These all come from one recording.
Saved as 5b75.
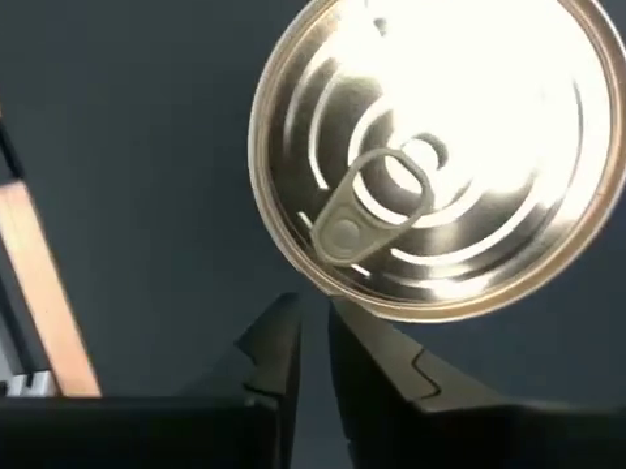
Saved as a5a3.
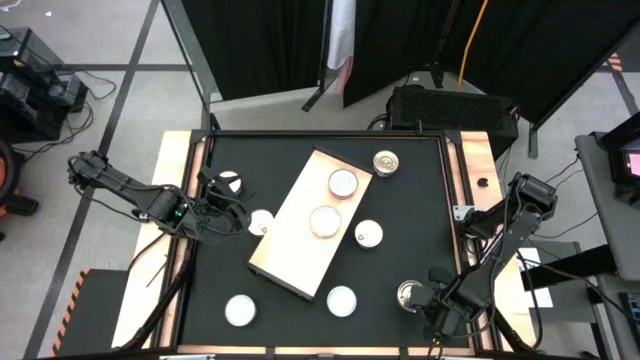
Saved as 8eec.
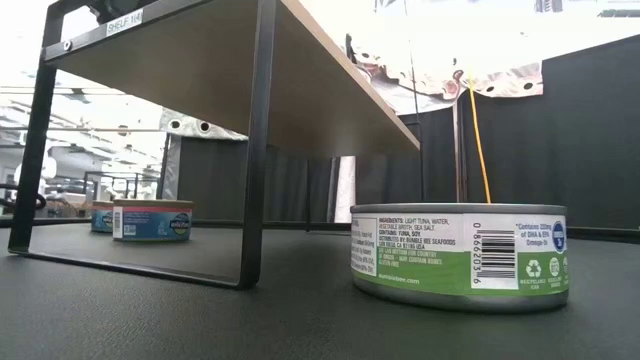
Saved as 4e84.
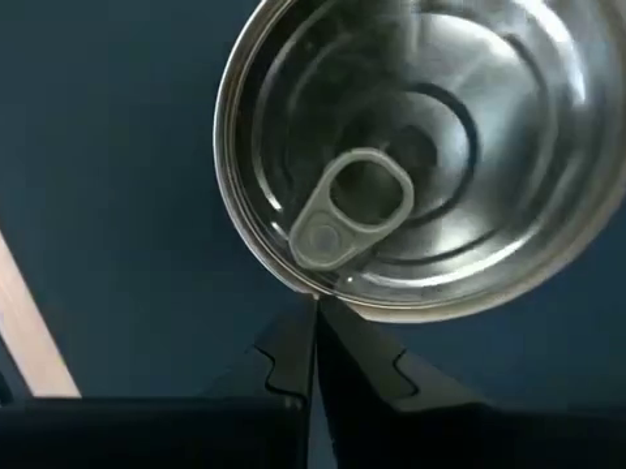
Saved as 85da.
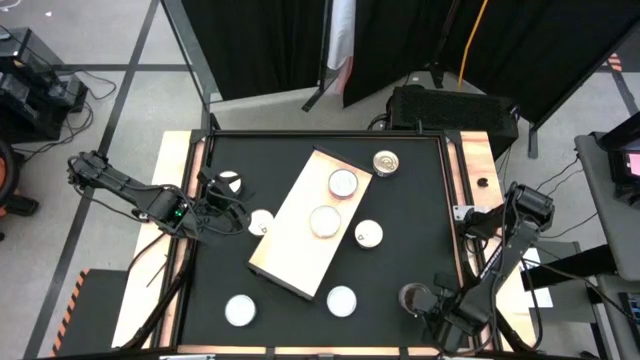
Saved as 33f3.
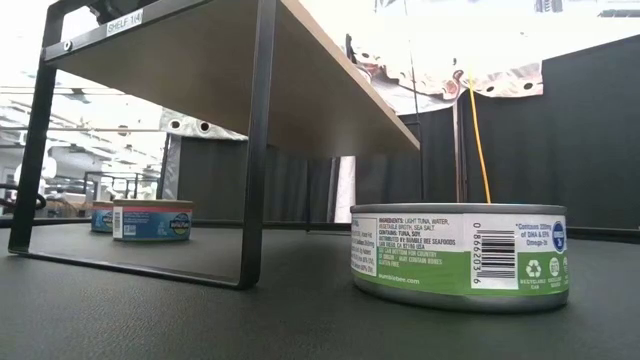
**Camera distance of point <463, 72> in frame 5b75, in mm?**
129 millimeters.

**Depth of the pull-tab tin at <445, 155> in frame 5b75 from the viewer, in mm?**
135 millimeters.

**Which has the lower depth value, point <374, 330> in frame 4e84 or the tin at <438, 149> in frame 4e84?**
Point <374, 330> in frame 4e84.

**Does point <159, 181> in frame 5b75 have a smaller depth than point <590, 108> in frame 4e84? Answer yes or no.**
No.

